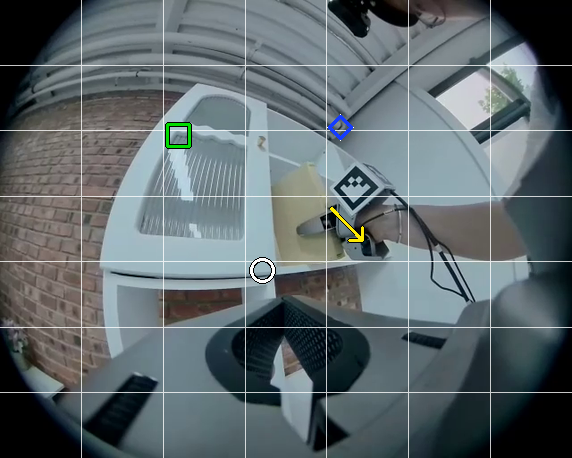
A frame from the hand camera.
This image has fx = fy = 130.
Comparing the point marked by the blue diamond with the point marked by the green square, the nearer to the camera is the point marked by the green square.
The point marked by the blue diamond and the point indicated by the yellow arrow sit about one thousand four hundred forty-three millimetres from each other.
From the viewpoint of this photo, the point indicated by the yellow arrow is two hundred eight millimetres away.
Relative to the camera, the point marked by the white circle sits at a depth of two hundred thirty-one millimetres.
